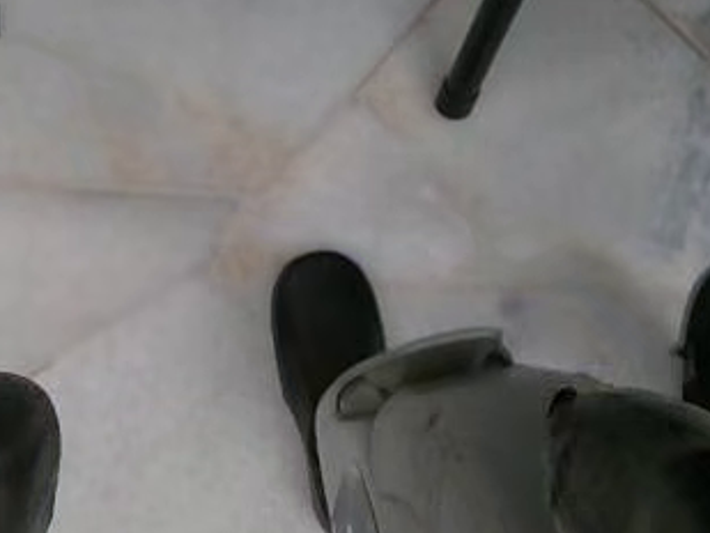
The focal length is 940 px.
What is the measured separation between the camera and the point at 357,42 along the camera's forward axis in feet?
2.075

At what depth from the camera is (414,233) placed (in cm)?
64.0

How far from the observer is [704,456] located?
0.082 metres

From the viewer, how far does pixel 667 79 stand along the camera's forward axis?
65.8 cm

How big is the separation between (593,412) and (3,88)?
583mm

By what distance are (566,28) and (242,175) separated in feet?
0.764

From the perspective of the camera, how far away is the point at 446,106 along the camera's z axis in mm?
630

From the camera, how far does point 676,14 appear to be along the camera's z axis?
0.658 m

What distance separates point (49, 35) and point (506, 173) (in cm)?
31.7

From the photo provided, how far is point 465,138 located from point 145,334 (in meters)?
0.249

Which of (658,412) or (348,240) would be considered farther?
(348,240)

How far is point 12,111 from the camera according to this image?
0.606 meters

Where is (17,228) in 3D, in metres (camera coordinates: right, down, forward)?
(-0.227, -0.026, 0.608)

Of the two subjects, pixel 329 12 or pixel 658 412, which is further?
pixel 329 12

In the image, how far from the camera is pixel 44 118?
1.996ft

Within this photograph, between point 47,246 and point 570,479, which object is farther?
point 47,246

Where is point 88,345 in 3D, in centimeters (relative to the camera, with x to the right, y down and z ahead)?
(-18.0, 5.4, 61.5)

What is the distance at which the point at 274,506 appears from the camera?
63.0cm

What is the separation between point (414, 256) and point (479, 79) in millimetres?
121

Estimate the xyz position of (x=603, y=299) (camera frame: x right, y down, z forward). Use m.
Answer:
(0.164, 0.024, 0.658)
